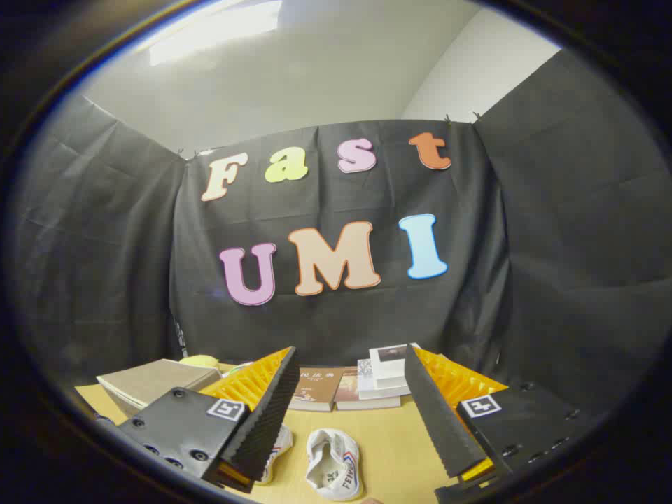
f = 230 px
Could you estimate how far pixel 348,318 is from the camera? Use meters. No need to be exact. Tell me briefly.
Pixel 348,318 sits 0.93 m from the camera.

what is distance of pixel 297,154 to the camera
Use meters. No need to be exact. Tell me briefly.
Pixel 297,154 lies at roughly 1.10 m from the camera.

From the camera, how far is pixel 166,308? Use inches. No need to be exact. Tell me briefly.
In this image, the depth of pixel 166,308 is roughly 36 in.

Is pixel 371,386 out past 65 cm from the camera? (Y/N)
N

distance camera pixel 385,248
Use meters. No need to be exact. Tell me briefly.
The estimated depth of pixel 385,248 from the camera is 0.96 m.

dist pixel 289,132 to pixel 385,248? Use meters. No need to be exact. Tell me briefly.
The distance separating pixel 289,132 and pixel 385,248 is roughly 0.94 m.

